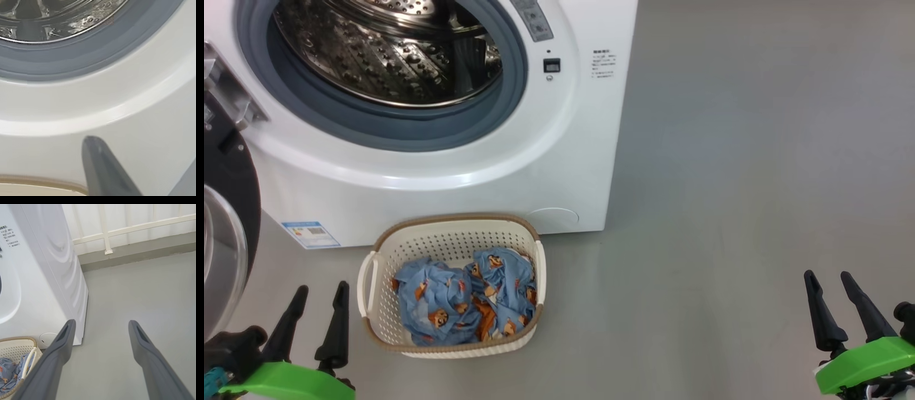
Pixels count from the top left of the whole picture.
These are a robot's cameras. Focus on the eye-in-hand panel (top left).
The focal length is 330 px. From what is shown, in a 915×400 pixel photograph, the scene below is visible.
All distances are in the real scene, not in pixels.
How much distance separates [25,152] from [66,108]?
0.283ft

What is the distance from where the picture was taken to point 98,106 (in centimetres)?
46.8

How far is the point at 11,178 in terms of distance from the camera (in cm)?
49.0

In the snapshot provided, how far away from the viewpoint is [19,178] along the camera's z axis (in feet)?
1.627

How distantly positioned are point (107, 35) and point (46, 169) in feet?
0.723

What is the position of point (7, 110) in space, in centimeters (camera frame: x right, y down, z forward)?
(-11.9, 1.8, 43.5)

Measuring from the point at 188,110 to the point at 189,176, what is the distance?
38.3 centimetres

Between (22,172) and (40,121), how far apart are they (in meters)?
0.095

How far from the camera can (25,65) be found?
40.1cm

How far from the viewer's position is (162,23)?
41.6 centimetres

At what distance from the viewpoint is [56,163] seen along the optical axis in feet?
1.649

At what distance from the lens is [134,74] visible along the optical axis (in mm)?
451

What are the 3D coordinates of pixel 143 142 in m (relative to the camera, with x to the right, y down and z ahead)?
(0.062, 0.064, 0.510)

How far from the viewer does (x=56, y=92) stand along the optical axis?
43.8 cm

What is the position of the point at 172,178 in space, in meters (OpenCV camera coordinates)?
(0.115, 0.129, 0.581)

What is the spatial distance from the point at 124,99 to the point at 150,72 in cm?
4.9

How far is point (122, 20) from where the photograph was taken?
414 mm
